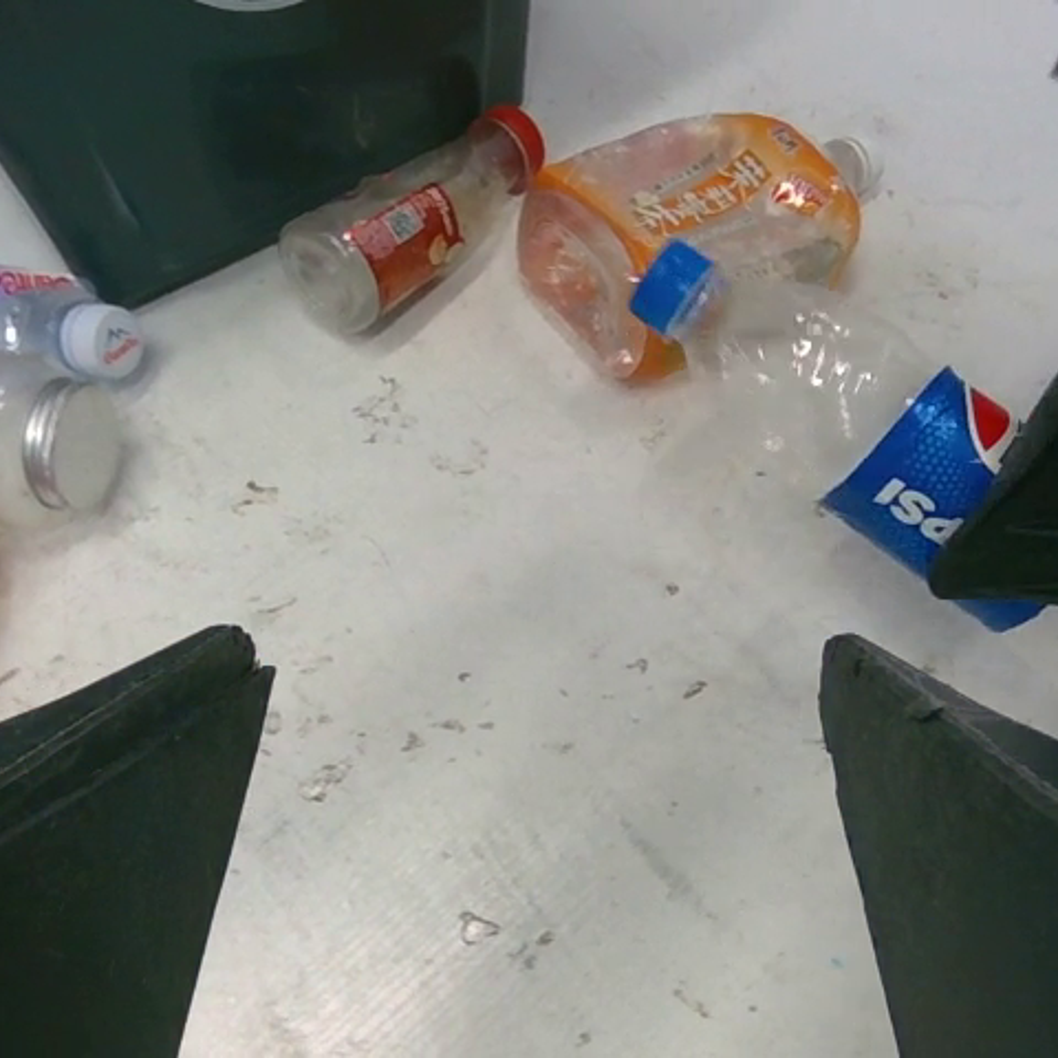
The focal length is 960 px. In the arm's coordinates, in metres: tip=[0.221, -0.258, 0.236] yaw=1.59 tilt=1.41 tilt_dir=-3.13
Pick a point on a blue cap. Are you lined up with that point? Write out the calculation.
Blue cap: at (673, 285)
Going straight down, the gripper lands at: (530, 901)
Gap right in the picture ≈ 0.046 m
Gap up in the picture ≈ 0.201 m
Picture right, in the arm's axes = (cos(yaw), sin(yaw)) = (cos(1.59), sin(1.59)) = (-0.019, 1.000)
Picture up, in the arm's axes = (-sin(yaw), cos(yaw)) = (-1.000, -0.019)
Move = gap right · picture right + gap up · picture up = 0.046 · (-0.019, 1.000) + 0.201 · (-1.000, -0.019) = (-0.202, 0.042) m
Goal = tip + move = (0.221, -0.258) + (-0.202, 0.042) = (0.019, -0.216) m
Distance to move = √((-0.202)² + 0.042²) = 0.206 m
Lined up (within 0.02 m)? 0.206 ≥ 0.02, so no
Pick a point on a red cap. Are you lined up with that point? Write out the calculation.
Red cap: at (505, 115)
Going straight down, the gripper lands at: (530, 901)
Gap right in the picture ≈ -0.025 m
Gap up in the picture ≈ 0.368 m
Picture right, in the arm's axes = (cos(yaw), sin(yaw)) = (cos(1.59), sin(1.59)) = (-0.019, 1.000)
Picture up, in the arm's axes = (-sin(yaw), cos(yaw)) = (-1.000, -0.019)
Move = gap right · picture right + gap up · picture up = -0.025 · (-0.019, 1.000) + 0.368 · (-1.000, -0.019) = (-0.368, -0.032) m
Goal = tip + move = (0.221, -0.258) + (-0.368, -0.032) = (-0.147, -0.290) m
Distance to move = √((-0.368)² + (-0.032)²) = 0.369 m
Lined up (within 0.02 m)? 0.369 ≥ 0.02, so no
